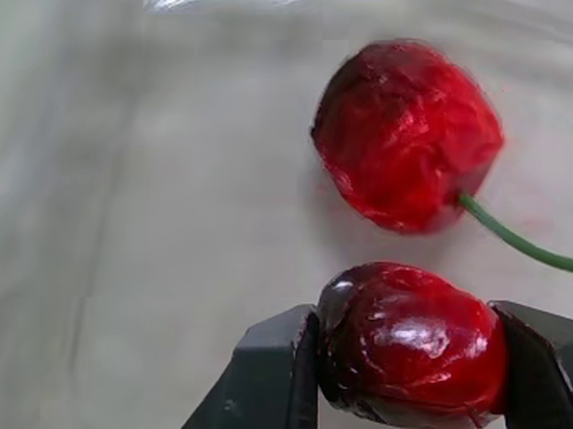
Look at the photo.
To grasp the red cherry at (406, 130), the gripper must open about 3.2 cm.
